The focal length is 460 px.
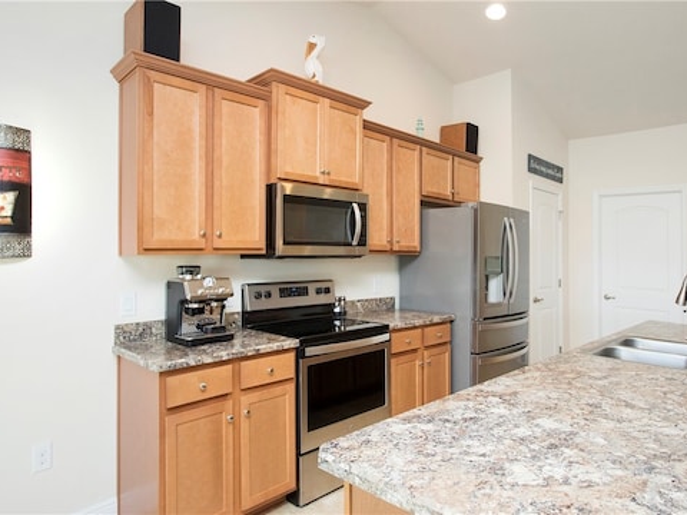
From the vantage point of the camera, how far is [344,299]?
3.35 meters

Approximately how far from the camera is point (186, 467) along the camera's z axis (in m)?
2.04

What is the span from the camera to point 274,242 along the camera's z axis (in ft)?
8.49

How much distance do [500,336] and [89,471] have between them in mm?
2766

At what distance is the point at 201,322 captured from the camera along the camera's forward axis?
2364 mm

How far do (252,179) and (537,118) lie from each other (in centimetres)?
327

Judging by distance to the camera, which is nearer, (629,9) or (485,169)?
(629,9)

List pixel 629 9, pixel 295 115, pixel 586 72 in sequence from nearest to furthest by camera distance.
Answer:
pixel 295 115 → pixel 629 9 → pixel 586 72

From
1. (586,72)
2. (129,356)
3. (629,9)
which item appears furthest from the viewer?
(586,72)

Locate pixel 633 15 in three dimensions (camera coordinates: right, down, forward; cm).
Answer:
(210, -176, 327)

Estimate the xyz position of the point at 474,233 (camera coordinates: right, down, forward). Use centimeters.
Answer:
(95, -17, 331)

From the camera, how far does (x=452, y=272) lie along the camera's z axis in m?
3.43

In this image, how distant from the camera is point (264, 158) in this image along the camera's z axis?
2.57 metres

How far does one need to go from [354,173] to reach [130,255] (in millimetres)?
1412

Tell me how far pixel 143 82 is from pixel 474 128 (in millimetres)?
2951

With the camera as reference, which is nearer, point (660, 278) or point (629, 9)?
point (629, 9)

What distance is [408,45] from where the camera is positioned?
405cm

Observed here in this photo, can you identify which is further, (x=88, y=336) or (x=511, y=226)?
(x=511, y=226)

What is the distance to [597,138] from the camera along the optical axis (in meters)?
4.93

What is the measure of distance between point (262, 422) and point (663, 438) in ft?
5.62

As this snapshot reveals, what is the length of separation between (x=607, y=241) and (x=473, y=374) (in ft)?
8.90

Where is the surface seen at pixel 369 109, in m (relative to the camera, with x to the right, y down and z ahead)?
(0.22, -1.19, 3.70)

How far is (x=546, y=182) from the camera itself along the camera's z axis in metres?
4.64
